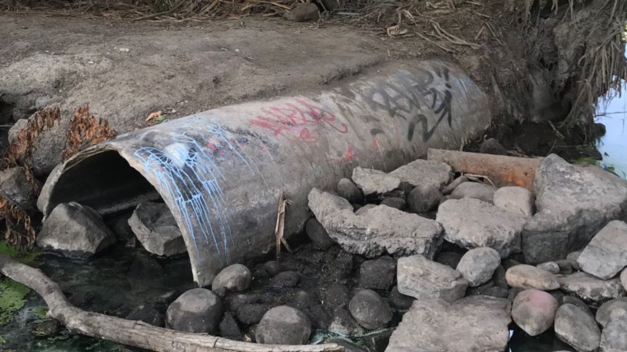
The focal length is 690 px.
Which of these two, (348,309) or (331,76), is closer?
(348,309)

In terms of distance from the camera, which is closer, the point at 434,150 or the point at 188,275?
the point at 188,275

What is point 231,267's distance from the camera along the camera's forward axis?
3.82 metres

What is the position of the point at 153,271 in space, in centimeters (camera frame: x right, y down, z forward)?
(-101, 60, 432)

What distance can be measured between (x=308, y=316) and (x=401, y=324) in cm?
49

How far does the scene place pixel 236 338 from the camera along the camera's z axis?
3432 mm

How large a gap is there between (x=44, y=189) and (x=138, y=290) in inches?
44.7

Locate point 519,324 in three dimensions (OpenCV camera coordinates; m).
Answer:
(1.07, 0.77, 3.57)

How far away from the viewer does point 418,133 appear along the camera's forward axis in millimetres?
5349

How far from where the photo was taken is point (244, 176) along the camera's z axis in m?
4.03

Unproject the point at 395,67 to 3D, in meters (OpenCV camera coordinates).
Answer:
(0.71, -0.94, 5.93)

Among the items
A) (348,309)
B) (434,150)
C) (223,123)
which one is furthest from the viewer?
(434,150)

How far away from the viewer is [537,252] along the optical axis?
4.03 m

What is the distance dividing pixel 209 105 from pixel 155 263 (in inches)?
52.4

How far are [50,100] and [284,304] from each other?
274 cm

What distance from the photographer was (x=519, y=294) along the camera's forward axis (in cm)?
368

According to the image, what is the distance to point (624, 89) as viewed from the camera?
23.4 feet

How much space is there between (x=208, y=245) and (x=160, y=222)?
3.27 ft

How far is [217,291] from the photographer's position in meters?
3.73

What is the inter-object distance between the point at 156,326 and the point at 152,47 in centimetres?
323

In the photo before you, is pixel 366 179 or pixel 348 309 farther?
pixel 366 179

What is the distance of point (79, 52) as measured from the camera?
572 cm

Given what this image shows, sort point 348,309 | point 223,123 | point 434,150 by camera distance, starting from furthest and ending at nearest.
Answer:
point 434,150 → point 223,123 → point 348,309
